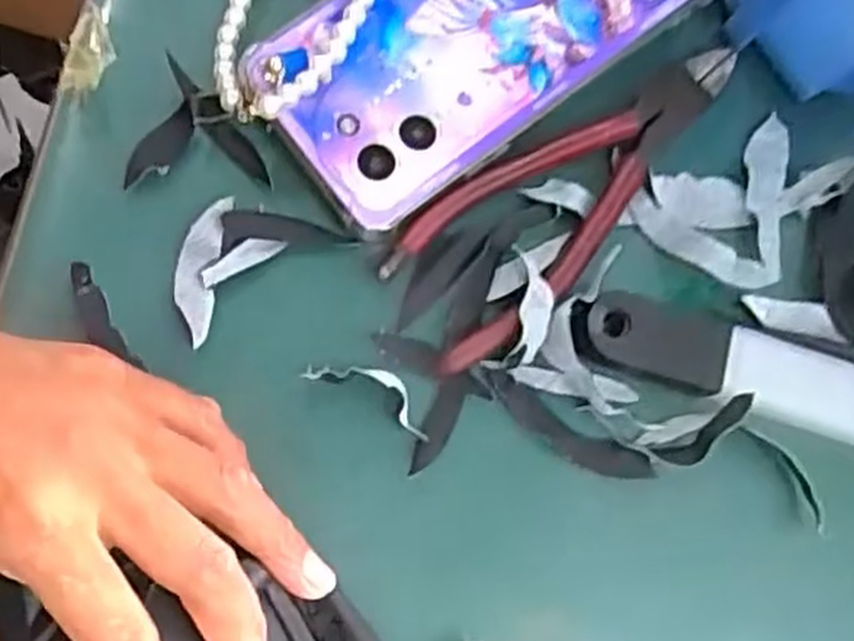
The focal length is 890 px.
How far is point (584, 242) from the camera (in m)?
0.31
